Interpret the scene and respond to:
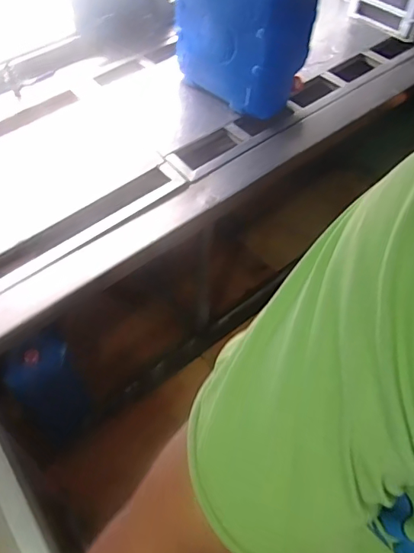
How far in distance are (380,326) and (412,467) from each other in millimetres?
62

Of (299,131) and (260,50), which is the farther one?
(299,131)

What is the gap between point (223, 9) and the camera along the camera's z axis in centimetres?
102.6

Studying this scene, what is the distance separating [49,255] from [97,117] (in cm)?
59.9

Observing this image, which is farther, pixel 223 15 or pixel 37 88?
pixel 37 88

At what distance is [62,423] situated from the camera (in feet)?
4.78

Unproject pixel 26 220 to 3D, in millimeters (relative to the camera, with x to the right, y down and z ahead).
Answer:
(-551, -174, 1424)

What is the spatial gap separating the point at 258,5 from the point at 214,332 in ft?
3.33

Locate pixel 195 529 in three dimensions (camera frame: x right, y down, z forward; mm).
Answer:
(-8, 133, 286)

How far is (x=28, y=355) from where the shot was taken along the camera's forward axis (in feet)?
3.86

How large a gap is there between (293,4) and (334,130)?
37.1cm

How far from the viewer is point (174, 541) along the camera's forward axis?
28.8 cm

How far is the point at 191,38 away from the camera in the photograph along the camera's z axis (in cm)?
119.0

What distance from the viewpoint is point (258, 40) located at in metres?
1.07

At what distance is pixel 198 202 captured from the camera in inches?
43.22

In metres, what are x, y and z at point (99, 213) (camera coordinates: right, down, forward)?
(-0.245, -0.144, 1.074)

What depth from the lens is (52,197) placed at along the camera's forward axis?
57.01 inches

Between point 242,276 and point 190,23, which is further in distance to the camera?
point 242,276

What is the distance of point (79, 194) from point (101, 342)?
471 millimetres

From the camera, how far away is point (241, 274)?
1.93 m

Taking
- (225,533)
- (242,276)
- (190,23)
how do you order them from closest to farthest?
(225,533) < (190,23) < (242,276)

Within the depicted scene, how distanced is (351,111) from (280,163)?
0.31 meters

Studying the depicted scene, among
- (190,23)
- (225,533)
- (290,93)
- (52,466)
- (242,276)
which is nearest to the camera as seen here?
(225,533)
